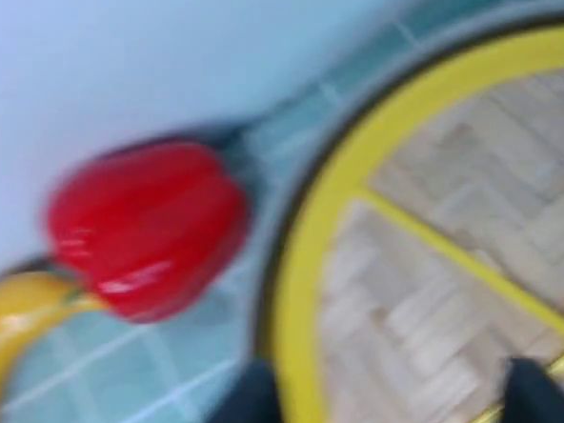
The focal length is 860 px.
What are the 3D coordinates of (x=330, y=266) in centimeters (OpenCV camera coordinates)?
(1.7, 1.9, 29.6)

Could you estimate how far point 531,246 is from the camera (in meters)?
0.264

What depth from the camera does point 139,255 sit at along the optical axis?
1.205 feet

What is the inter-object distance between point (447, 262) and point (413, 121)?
4.9cm

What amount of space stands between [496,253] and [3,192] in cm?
22.3

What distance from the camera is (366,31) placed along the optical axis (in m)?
0.403

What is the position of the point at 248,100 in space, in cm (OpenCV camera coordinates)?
(-1.6, -5.2, 40.6)

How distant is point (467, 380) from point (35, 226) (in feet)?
0.778

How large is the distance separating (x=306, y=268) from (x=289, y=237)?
22mm

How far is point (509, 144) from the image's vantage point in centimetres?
27.1

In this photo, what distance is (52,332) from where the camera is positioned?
44.9 cm

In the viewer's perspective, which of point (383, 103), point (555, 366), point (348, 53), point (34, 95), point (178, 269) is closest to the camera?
point (555, 366)

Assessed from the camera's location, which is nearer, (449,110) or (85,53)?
(449,110)

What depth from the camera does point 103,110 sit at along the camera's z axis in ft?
1.200

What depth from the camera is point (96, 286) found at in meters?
0.376

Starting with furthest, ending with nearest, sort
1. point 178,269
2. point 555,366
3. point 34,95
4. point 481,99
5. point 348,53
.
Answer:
point 348,53, point 178,269, point 34,95, point 481,99, point 555,366

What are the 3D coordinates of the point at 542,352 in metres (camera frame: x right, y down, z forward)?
(0.080, 0.043, 0.259)

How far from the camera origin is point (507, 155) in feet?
0.889

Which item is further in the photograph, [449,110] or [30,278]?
[30,278]

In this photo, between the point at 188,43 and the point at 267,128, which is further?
the point at 267,128

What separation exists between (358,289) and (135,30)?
128mm

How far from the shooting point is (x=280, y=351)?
0.308 meters
